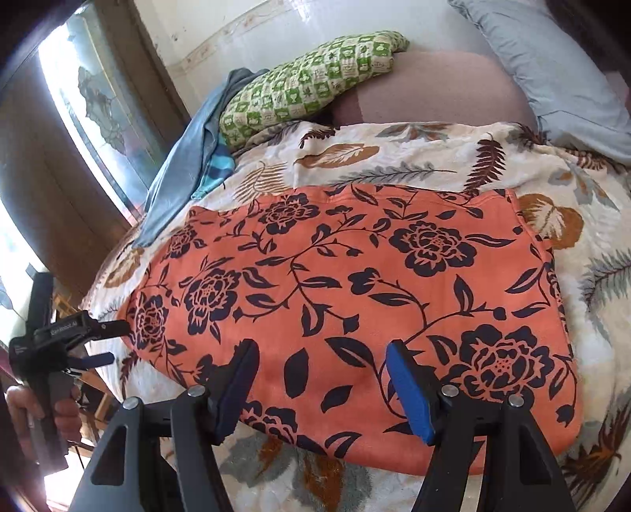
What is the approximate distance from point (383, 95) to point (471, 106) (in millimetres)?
215

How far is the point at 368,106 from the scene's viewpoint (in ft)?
1.605

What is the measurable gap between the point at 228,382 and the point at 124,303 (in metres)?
0.305

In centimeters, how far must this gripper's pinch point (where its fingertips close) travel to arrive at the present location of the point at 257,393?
6.3

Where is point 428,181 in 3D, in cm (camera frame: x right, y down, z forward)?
(15.5, -13.7, 30.4)

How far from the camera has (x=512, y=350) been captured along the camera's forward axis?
0.371ft

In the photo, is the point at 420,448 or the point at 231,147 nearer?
the point at 420,448

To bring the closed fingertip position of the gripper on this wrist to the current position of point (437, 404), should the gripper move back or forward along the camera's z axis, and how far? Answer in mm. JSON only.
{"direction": "back", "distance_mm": 62}

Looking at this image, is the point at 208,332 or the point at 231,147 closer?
the point at 208,332

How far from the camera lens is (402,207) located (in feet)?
0.793

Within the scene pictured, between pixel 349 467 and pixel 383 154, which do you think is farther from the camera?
pixel 383 154

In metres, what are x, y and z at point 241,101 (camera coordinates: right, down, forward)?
(-0.220, -0.491, 0.520)

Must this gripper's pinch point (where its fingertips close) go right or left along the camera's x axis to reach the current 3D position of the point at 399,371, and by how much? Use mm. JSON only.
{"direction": "right", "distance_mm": 33}

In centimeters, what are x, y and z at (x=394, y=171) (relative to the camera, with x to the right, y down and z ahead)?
(11.7, -16.6, 34.0)

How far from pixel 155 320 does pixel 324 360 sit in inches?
8.20

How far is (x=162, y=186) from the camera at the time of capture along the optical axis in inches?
21.57

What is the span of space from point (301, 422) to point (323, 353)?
47 mm

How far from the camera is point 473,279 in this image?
0.529 feet

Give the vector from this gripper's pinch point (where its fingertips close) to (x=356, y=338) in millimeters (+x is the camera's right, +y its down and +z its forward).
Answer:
(23, 3, 24)

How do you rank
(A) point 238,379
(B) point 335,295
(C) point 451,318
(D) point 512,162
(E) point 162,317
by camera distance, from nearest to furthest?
(A) point 238,379, (C) point 451,318, (B) point 335,295, (E) point 162,317, (D) point 512,162

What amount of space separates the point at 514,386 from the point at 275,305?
0.178 metres

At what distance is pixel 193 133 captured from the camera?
52.8cm

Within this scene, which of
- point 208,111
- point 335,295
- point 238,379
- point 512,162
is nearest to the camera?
point 238,379

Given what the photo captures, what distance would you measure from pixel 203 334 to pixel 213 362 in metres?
0.032

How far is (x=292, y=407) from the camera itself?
13.6 centimetres

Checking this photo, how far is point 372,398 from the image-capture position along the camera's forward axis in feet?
0.418

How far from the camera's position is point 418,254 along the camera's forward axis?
0.629 ft
